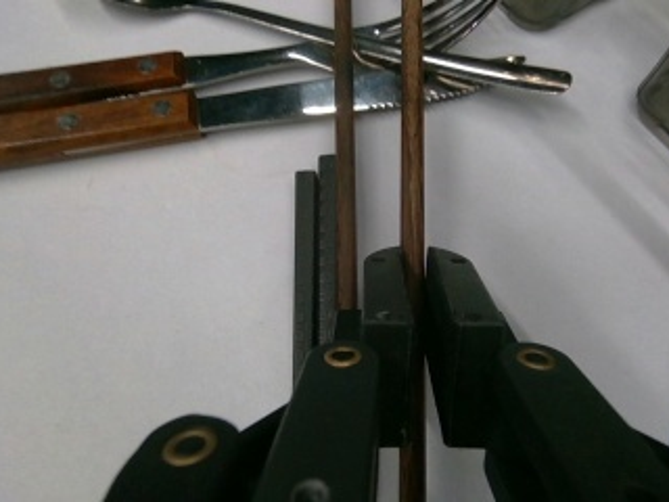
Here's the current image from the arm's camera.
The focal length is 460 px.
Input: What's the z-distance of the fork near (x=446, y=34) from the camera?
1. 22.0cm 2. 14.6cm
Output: 2. 14.6cm
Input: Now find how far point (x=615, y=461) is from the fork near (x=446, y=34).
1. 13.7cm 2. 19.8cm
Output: 1. 13.7cm
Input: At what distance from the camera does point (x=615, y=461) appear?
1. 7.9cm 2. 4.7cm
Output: 2. 4.7cm
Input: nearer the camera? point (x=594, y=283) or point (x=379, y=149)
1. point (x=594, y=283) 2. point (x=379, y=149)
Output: 1. point (x=594, y=283)
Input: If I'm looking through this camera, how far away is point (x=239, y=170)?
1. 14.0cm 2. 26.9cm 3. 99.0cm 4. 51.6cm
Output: 1. 14.0cm
